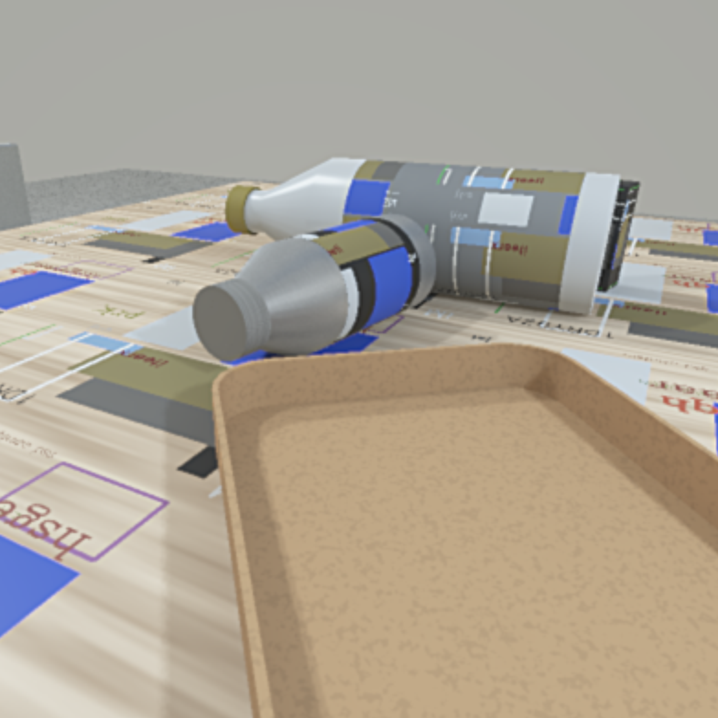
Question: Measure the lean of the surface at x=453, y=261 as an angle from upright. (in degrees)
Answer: About 14 deg.

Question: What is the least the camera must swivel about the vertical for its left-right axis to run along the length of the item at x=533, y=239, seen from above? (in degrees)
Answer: About 22 deg.

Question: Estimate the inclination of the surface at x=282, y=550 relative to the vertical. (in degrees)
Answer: About 90 deg.

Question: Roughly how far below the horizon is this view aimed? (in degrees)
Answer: About 23 deg.

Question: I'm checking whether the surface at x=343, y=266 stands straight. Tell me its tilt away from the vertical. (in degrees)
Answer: About 39 deg.

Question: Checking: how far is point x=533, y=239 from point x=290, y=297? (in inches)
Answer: About 5.2 inches.

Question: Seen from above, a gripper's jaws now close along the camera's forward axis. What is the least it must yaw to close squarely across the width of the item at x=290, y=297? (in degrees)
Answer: About 54 deg.

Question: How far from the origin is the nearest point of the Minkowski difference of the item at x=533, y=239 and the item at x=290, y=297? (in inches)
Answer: About 0.2 inches.

